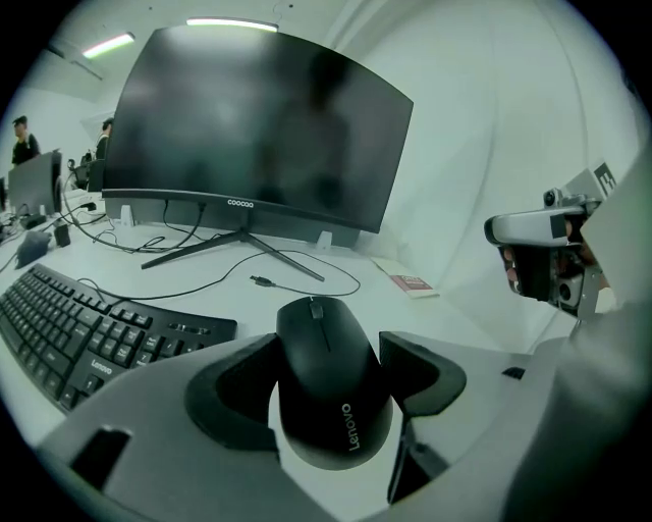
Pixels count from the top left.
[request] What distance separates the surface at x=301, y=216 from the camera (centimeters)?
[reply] About 28.5 centimeters.
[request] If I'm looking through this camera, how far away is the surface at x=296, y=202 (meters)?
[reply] 0.270 meters.
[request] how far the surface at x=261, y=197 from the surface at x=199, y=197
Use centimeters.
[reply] About 10.8 centimeters, straight-line.
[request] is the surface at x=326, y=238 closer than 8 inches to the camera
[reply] no
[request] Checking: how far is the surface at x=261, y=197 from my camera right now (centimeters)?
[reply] 24.3 centimeters from the camera.
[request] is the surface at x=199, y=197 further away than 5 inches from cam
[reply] yes
